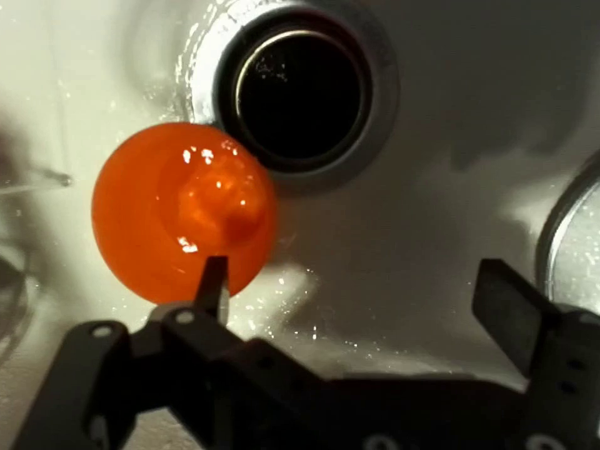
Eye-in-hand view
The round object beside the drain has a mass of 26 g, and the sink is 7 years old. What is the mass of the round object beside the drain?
The round object beside the drain has a mass of 26 g.

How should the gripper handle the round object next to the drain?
It should grasp the object gently but securely, as it may slip.

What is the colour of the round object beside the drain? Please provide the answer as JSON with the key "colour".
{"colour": "orange"}

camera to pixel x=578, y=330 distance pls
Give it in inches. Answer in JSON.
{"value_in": 4.6}

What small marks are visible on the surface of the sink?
Small, shiny droplets

